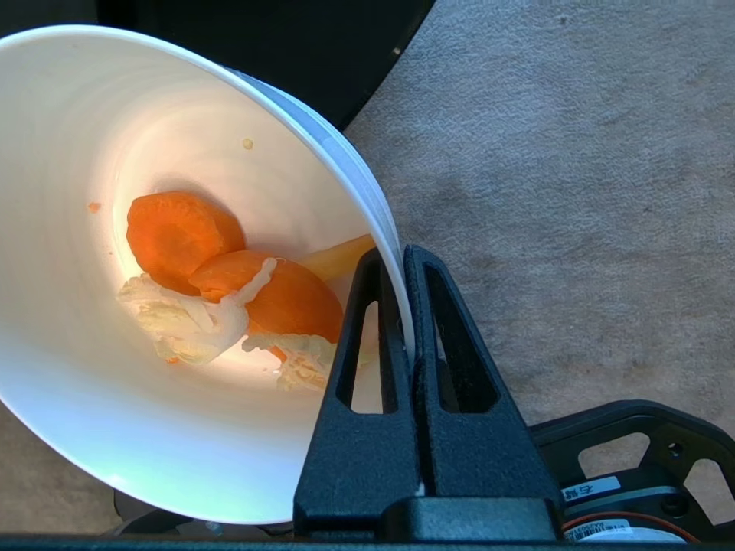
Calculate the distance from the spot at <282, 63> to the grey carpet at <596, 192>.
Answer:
519 millimeters
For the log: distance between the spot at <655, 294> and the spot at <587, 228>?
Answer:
146 millimeters
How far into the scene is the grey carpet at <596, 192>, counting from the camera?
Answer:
662 millimeters
